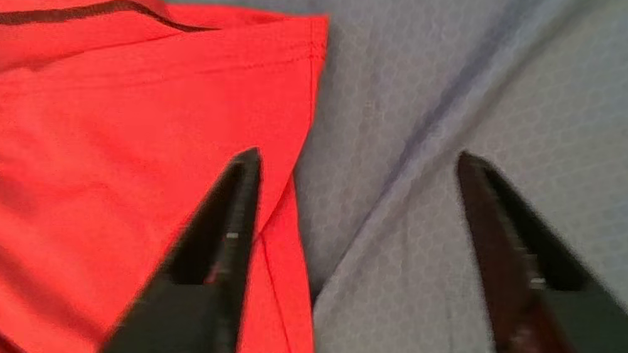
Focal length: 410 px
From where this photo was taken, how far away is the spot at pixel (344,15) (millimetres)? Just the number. 205
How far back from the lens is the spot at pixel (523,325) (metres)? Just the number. 0.073
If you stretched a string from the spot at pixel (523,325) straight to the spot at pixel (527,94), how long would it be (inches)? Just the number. 5.8
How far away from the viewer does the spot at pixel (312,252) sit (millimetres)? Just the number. 216
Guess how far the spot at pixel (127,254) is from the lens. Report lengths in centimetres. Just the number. 21.7
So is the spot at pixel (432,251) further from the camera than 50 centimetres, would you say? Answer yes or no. no
